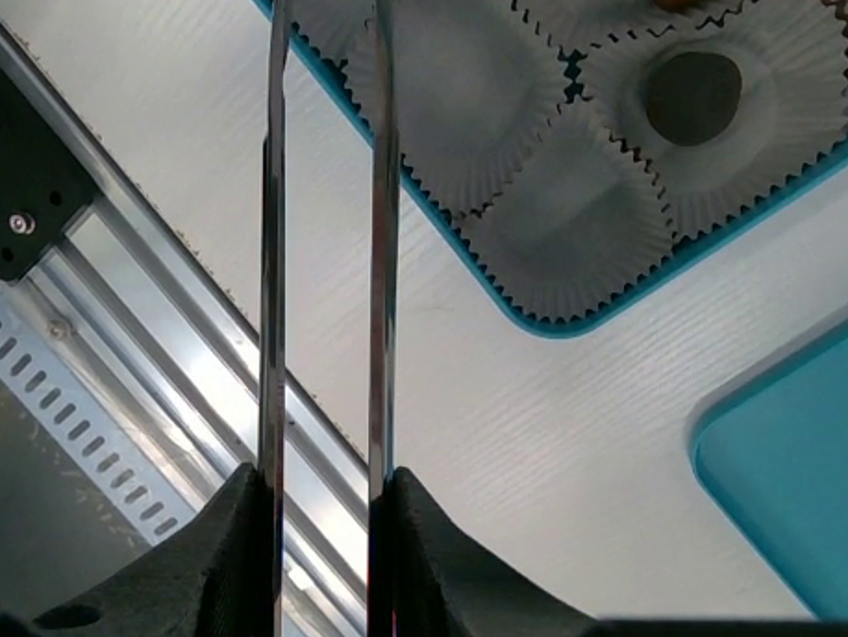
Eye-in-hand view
Going 90 millimetres along the direction the fingers point: short of the vacant crinkled paper cup at (478, 74) still?
Answer:
yep
For the next grasp on the vacant crinkled paper cup at (478, 74), shift left or shift right? Reply in plain English.
Answer:
Looks like right.
